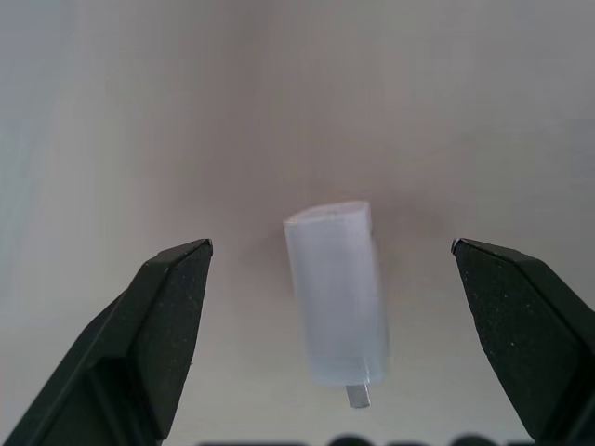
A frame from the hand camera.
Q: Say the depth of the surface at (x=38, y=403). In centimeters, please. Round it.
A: About 6 cm from the camera.
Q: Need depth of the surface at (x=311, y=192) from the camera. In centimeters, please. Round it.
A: Estimated at 11 cm.
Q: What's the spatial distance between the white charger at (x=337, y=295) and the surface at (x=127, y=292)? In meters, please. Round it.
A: Looks like 0.05 m.
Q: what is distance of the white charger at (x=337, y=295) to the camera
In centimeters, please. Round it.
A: 10 cm from the camera.
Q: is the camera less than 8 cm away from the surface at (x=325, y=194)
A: No.
